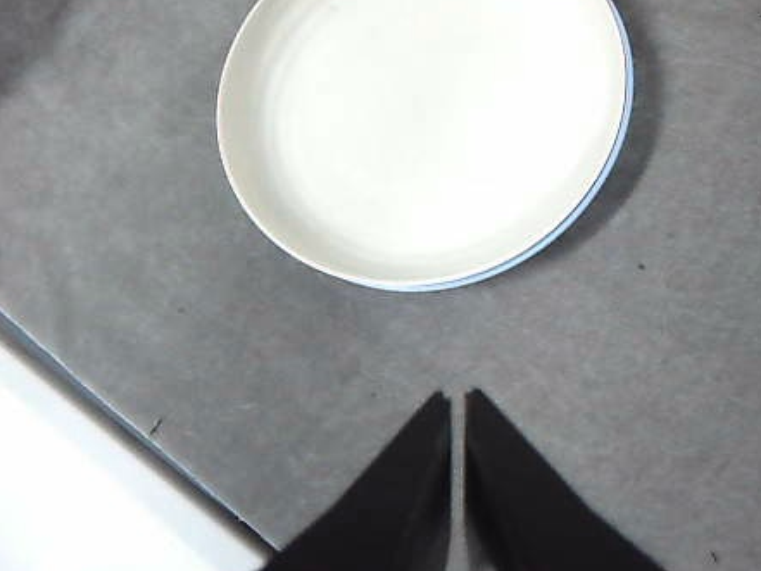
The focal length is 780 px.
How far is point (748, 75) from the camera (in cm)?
37.1
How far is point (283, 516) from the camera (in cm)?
36.3
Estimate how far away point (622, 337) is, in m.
0.35
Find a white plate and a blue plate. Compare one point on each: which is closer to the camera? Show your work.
White plate: at (425, 97), depth: about 40.6 cm
Blue plate: at (622, 97), depth: about 36.0 cm
Comparison: 36.0 < 40.6
Closer to the camera: blue plate
